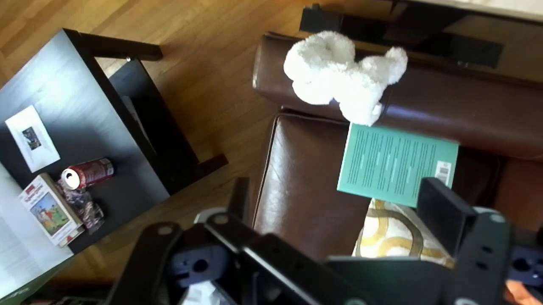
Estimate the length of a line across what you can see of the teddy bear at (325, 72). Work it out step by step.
True span: about 16.5 cm
Edge pixels: (283, 63), (386, 87)
Span in the image = sqrt((386 - 283)^2 + (87 - 63)^2) = 106 px
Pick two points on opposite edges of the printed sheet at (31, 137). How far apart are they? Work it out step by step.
True span: about 17.5 cm
Edge pixels: (18, 112), (46, 166)
Span in the image = sqrt((46 - 18)^2 + (166 - 112)^2) = 61 px
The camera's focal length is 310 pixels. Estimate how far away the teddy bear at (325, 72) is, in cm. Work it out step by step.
Distance = focal length * true span / span in the image = 310 * 16.5 / 106 = 48.3 cm
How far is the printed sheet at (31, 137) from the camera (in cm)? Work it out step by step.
Distance = focal length * true span / span in the image = 310 * 17.5 / 61 = 88.9 cm
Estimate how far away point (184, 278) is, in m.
0.112
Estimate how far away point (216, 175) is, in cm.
136.6
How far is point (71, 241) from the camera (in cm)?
96.0
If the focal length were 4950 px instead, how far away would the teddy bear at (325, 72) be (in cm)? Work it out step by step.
Distance = focal length * true span / span in the image = 4950 * 16.5 / 106 = 770.5 cm
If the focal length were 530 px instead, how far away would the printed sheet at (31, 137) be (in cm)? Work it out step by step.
Distance = focal length * true span / span in the image = 530 * 17.5 / 61 = 152.0 cm
